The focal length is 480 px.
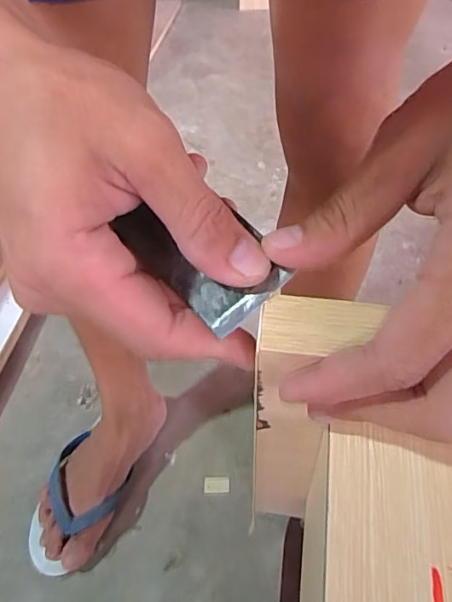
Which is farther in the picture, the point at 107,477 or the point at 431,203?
the point at 107,477

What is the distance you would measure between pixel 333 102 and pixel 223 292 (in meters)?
0.225

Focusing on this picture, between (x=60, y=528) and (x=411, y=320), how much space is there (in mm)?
595

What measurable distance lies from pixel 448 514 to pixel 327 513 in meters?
0.043

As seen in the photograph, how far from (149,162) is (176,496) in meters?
0.591

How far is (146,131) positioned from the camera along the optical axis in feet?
0.518

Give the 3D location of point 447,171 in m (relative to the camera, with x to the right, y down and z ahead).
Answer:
(0.066, -0.038, 0.143)

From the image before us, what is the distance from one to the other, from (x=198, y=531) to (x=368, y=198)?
58.3cm

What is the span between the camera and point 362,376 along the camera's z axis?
0.153 meters

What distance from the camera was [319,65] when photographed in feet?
1.093

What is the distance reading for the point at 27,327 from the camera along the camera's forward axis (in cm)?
85.0

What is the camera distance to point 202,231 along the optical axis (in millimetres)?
166

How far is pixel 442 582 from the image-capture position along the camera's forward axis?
0.531 feet

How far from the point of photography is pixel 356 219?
0.165 m

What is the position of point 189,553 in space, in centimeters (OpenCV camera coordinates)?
(-4.6, 32.1, 61.4)

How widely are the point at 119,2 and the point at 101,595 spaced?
618mm

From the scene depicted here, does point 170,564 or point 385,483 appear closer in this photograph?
point 385,483

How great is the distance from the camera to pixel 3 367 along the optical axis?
791mm

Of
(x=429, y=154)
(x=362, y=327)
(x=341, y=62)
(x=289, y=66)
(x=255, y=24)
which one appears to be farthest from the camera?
(x=255, y=24)

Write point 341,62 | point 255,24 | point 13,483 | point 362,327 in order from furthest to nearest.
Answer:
point 255,24, point 13,483, point 341,62, point 362,327

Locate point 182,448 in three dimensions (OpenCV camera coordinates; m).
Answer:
(-0.064, 0.215, 0.703)

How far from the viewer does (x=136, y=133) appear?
0.157m
